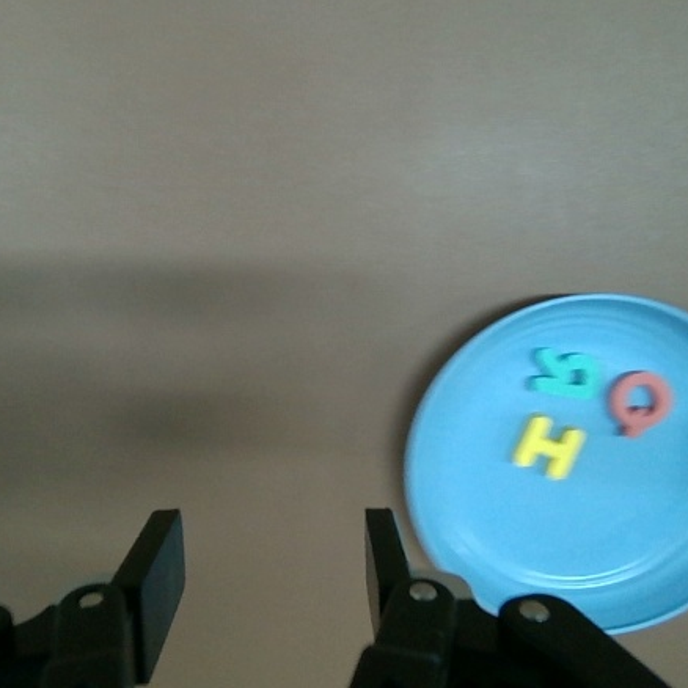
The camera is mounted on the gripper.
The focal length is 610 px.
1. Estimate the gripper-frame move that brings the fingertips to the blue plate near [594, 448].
right 17.4 centimeters, down 3.9 centimeters, forward 17.9 centimeters
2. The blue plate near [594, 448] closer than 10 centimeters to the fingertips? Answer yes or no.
no
